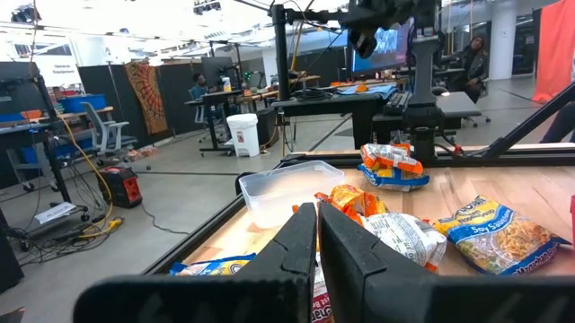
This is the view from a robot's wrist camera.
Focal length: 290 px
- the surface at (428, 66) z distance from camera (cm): 67.9
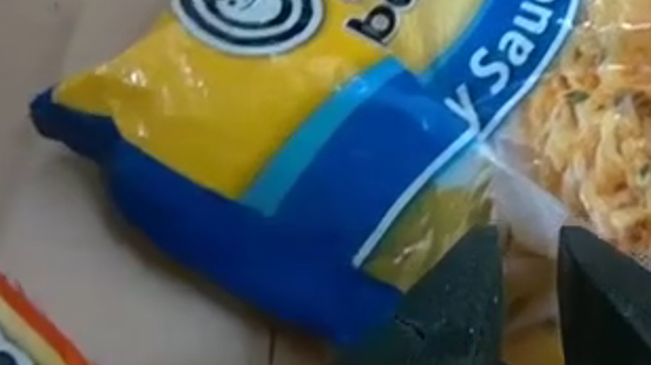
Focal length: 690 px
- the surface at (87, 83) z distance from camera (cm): 10.7
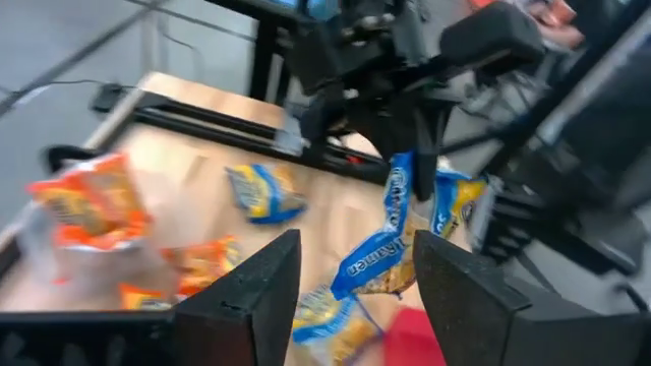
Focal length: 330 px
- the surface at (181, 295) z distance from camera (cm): 42.6
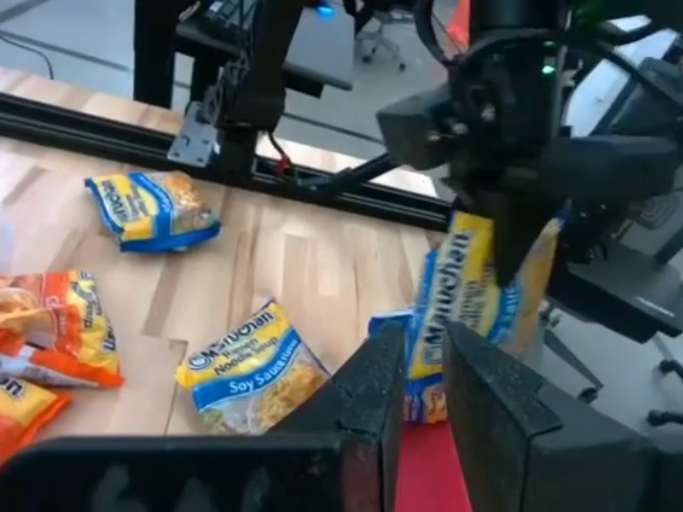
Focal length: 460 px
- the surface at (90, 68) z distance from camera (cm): 258.9
